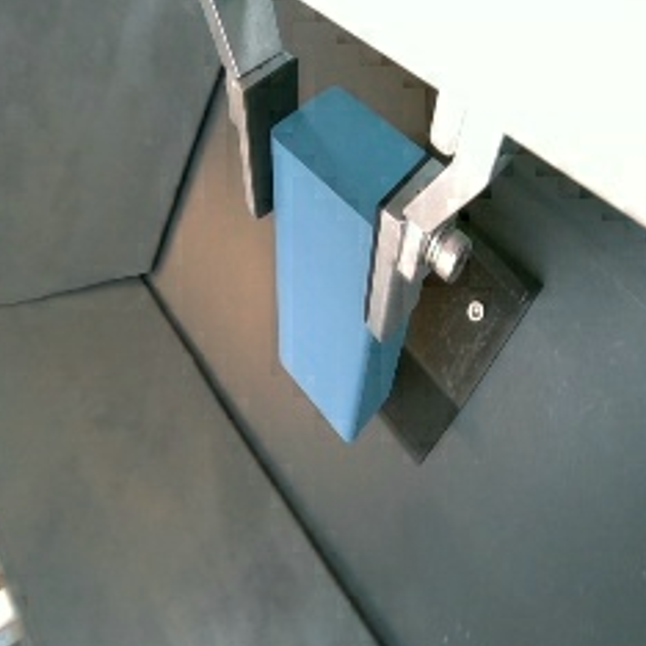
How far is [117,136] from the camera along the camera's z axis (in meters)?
0.39

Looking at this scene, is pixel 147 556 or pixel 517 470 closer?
pixel 517 470

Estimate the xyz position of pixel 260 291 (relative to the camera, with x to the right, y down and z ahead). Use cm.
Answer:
(-5.4, -2.1, 37.3)

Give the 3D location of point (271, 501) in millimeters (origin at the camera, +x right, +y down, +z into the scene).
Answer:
(-44, 114, 363)

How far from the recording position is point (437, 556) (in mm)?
306

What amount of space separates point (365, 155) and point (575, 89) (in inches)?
2.95

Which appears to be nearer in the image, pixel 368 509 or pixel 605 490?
pixel 605 490

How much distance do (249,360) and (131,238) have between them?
0.16 m

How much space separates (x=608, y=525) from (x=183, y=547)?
302mm

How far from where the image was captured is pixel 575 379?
25.7 cm

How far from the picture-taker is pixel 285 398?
0.37 meters

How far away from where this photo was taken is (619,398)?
246mm

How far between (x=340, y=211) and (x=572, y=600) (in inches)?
9.89

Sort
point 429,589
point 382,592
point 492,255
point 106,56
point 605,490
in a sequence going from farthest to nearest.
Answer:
1. point 106,56
2. point 382,592
3. point 429,589
4. point 605,490
5. point 492,255

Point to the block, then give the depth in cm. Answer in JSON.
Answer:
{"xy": [329, 255], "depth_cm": 14.2}

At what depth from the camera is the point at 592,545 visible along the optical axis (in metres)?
0.26

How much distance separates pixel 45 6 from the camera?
343mm

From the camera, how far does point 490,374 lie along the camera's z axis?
0.28m
